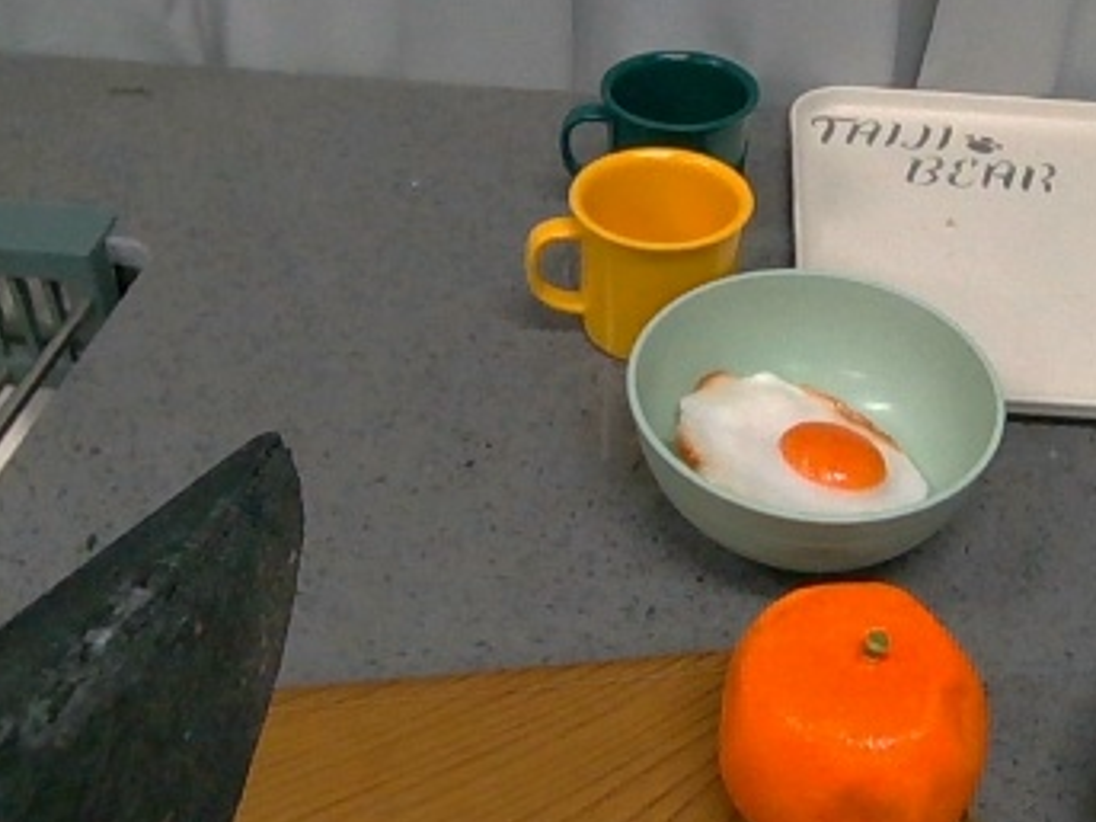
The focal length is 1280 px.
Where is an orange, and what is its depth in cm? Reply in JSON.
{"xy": [851, 702], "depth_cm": 32.8}
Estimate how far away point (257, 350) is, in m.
0.54
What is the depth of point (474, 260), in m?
0.60
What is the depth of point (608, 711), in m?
0.39
